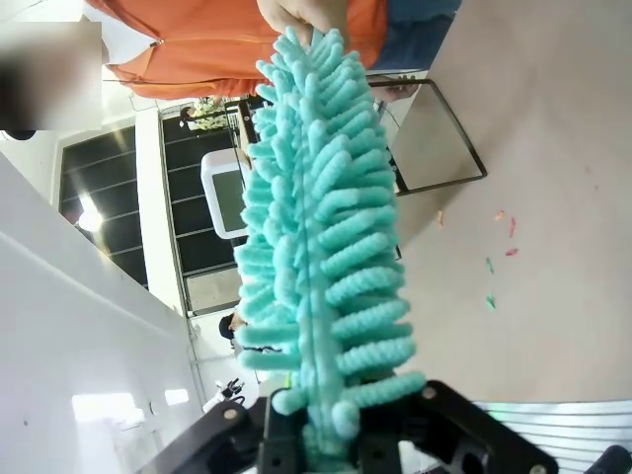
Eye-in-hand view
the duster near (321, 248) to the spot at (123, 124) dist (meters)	6.94
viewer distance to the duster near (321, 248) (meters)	0.11
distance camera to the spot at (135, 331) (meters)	3.49
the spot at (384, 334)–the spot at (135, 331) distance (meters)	4.04
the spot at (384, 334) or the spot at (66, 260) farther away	spot at (66, 260)
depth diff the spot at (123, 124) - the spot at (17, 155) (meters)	2.68
